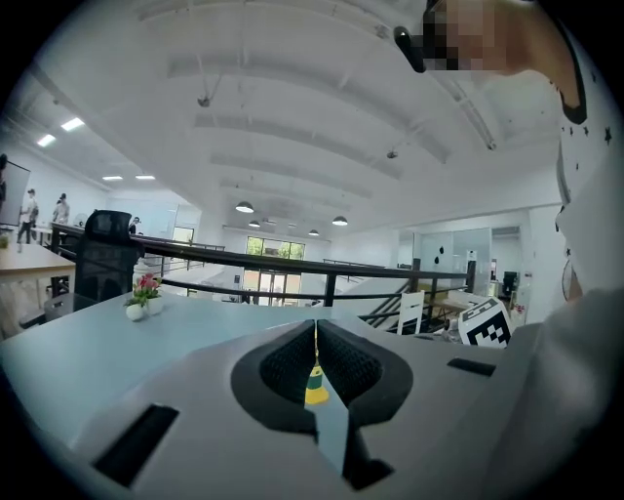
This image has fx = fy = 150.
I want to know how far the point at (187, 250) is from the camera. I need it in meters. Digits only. 0.72
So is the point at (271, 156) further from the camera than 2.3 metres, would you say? yes
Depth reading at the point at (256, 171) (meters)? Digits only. 3.99
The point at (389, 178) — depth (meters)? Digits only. 3.78
